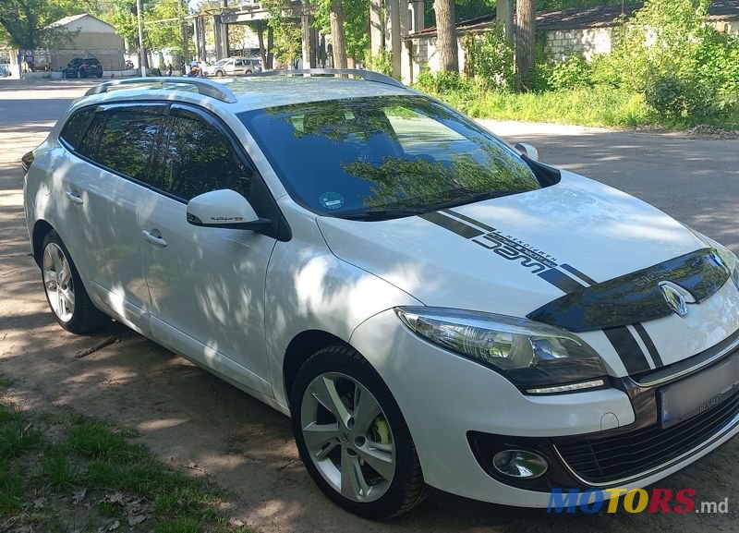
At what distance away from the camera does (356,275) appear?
3074mm

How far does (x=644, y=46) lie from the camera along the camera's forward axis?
70.5 ft

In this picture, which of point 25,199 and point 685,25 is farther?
point 685,25

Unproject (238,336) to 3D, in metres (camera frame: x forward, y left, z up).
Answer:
(3.70, 0.63, -0.34)

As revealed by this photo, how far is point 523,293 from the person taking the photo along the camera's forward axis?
284 cm

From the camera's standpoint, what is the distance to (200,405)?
4383mm

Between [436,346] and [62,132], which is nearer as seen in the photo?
[436,346]

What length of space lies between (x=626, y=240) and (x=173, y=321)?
7.85ft

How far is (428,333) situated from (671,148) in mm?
12951

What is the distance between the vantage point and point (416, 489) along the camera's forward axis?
2924 mm

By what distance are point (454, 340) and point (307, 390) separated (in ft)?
2.70

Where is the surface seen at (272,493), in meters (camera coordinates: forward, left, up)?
(3.43, 0.43, -1.01)

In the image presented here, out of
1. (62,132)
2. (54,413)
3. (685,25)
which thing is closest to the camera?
(54,413)

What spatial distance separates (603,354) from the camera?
2.68 m

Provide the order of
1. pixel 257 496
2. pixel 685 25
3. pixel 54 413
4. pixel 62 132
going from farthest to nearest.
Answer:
pixel 685 25 → pixel 62 132 → pixel 54 413 → pixel 257 496

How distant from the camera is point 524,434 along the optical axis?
2629 millimetres

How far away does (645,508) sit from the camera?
3.14 metres

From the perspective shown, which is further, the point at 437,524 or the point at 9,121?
the point at 9,121

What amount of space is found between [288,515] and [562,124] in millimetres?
18199

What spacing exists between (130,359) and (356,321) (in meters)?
2.68

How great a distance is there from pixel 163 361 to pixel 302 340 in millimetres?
2102

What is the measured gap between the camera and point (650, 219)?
3.70 m

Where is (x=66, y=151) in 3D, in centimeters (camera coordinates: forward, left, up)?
(536, 211, 80)
